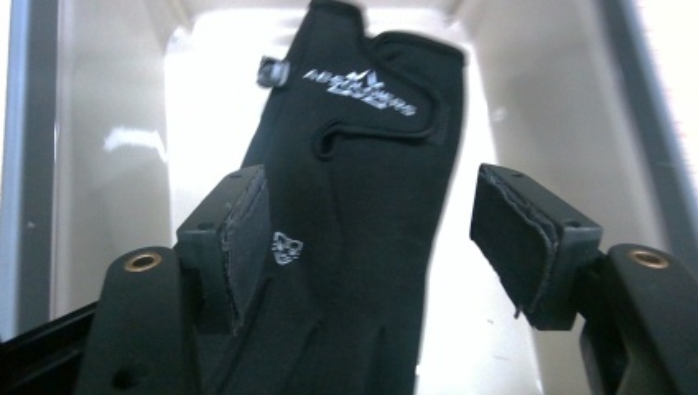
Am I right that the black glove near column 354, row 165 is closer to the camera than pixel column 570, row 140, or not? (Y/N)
N

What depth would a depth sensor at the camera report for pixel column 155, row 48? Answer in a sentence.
It's roughly 0.193 metres from the lens.

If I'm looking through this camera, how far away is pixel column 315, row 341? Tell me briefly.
Maybe 0.173 metres.

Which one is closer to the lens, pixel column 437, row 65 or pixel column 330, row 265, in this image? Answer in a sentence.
That's pixel column 330, row 265.

